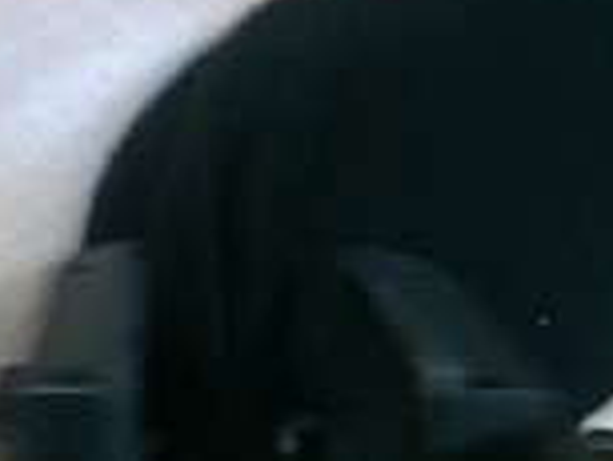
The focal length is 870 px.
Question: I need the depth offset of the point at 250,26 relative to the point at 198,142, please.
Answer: Relative to the point at 198,142, the point at 250,26 is further back by 0.027 metres.

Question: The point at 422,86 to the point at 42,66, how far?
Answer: The vector from the point at 422,86 to the point at 42,66 has a length of 0.059 metres.

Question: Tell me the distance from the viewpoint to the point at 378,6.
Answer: The distance between the camera and the point at 378,6 comes out to 0.149 metres.

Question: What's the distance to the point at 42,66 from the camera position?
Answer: From the lens, the point at 42,66 is about 0.131 metres away.

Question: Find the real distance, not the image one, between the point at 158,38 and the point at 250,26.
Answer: The 3D distance between the point at 158,38 and the point at 250,26 comes to 0.015 metres.

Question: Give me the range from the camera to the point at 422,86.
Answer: Relative to the camera, the point at 422,86 sits at a depth of 0.141 metres.

